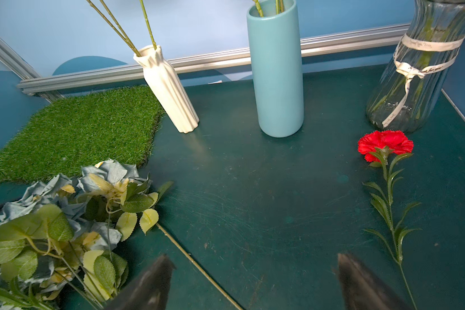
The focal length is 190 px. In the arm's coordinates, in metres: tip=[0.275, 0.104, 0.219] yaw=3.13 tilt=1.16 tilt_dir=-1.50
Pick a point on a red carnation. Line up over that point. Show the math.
Red carnation: pixel (382, 143)
Where the gripper would land: (279, 304)
Offset right in the picture ≈ 0.190 m
Offset up in the picture ≈ 0.198 m
Picture right, in the arm's axes = (cos(yaw), sin(yaw)) = (cos(3.13), sin(3.13)) = (-1.000, 0.012)
Picture up, in the arm's axes = (-sin(yaw), cos(yaw)) = (-0.012, -1.000)
Move = offset right * picture right + offset up * picture up = 0.190 * (-1.000, 0.012) + 0.198 * (-0.012, -1.000) = (-0.192, -0.196) m
Target = tip + move = (0.275, 0.104) + (-0.192, -0.196) = (0.083, -0.092) m
Length of the move = sqrt((-0.192)^2 + (-0.196)^2) = 0.274 m
Lined up before the move (within 0.02 m)? 0.274 >= 0.02, so no
